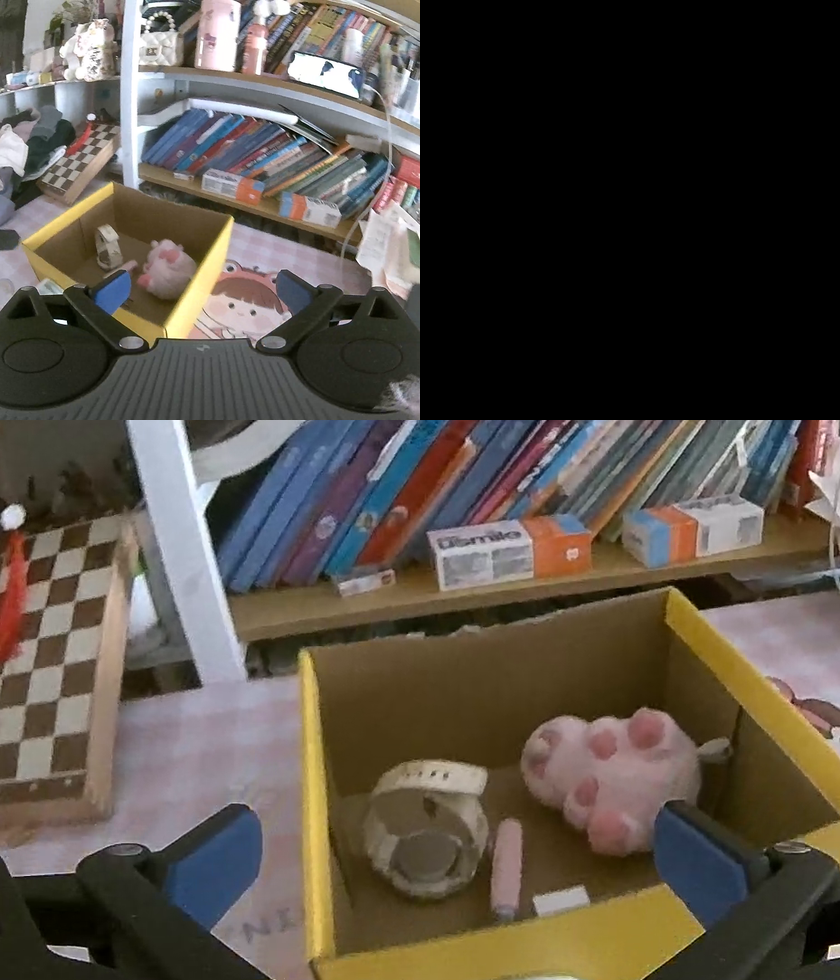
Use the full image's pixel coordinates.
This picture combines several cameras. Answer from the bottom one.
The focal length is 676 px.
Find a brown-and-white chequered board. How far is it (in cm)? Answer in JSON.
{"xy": [47, 676], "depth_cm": 44.8}
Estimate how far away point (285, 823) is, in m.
0.427
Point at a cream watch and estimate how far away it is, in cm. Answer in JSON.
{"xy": [427, 825], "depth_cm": 34.5}
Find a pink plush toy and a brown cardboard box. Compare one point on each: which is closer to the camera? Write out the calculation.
Pink plush toy: at (608, 762), depth ~ 36.2 cm
Brown cardboard box: at (768, 701), depth ~ 32.0 cm
Comparison: 32.0 < 36.2
Closer: brown cardboard box
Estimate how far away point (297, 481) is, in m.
0.592
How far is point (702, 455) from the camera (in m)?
0.644
